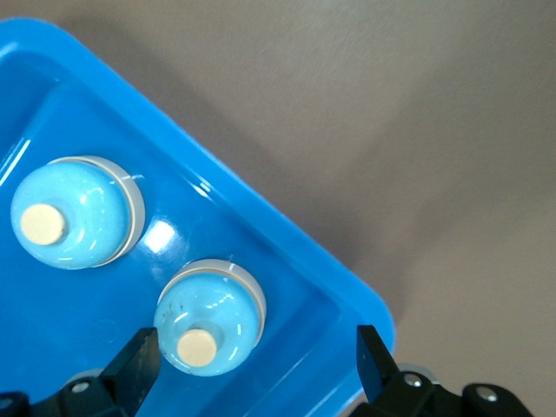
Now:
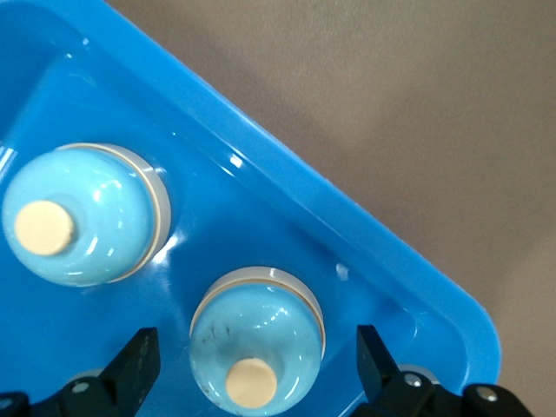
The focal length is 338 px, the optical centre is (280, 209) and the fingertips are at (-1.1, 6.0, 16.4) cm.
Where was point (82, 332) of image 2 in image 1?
[71, 305]
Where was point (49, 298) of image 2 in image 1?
[45, 277]
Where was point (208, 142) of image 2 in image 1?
[174, 161]
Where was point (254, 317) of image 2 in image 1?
[205, 298]
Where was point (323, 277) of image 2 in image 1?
[267, 271]
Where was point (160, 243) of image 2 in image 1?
[136, 236]
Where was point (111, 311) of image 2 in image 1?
[96, 289]
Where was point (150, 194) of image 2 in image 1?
[127, 198]
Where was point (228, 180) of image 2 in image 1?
[191, 190]
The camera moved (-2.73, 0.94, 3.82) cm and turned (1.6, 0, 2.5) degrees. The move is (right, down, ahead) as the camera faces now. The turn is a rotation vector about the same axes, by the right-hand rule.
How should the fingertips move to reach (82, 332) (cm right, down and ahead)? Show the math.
Match in image 1: (71, 305)
Lens distortion: small
With the camera's turn undone = (71, 305) rotated by (-1.6, 0, -2.5) degrees = (74, 324)
Parallax in x = 74 - 82 = -8 px, too small to triangulate
Depth by eye ≈ 17.2 cm
Right of the camera = (x - centre x) × depth / focal length = (82 - 280) × 17.2 / 338 = -10.1 cm
Down from the camera = (y - centre y) × depth / focal length = (332 - 209) × 17.2 / 338 = 6.3 cm
From the fingertips = (right, down, depth) - fingertips = (-10.1, 6.3, 17.2) - (-1.1, 6.0, 16.4) = (-9.0, 0.3, 0.8) cm
Between the fingers? no
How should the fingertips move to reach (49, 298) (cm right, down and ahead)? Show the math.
Match in image 1: (45, 277)
Lens distortion: small
With the camera's turn undone = (45, 277) rotated by (-1.6, 0, -2.5) degrees = (47, 297)
Parallax in x = 47 - 49 = -2 px, too small to triangulate
Depth by eye ≈ 17.0 cm
Right of the camera ≈ -11.8 cm
Down from the camera ≈ 4.5 cm
From the fingertips = (right, down, depth) - fingertips = (-11.8, 4.5, 17.0) - (-1.1, 6.0, 16.4) = (-10.7, -1.5, 0.6) cm
Between the fingers? no
